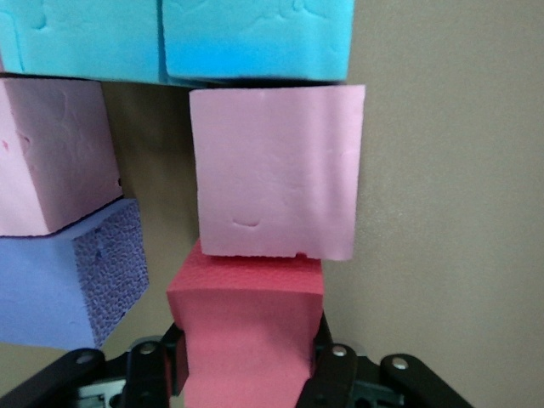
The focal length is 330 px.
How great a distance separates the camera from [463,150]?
0.16m

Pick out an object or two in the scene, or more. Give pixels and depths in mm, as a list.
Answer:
- crimson block [247, 331]: 127 mm

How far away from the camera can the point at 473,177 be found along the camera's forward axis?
16.6 cm

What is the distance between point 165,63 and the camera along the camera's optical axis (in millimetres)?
112

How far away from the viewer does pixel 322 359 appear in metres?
0.11

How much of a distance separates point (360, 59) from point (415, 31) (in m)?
0.03

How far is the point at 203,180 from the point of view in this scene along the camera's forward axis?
0.12 meters

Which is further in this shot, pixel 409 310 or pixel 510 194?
pixel 409 310

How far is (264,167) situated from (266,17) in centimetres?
4.8

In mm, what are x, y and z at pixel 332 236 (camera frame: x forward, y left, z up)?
(123, -22, -11)

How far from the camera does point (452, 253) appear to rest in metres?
0.18

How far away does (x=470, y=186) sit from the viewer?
168mm

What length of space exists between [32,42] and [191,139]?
0.08 meters

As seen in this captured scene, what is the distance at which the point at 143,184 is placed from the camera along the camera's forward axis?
0.19 m

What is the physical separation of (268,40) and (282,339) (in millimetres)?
106

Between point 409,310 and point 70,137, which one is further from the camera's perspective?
point 409,310

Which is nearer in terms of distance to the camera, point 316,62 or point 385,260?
point 316,62

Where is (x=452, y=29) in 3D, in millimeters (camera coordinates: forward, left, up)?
(147, -80, 80)
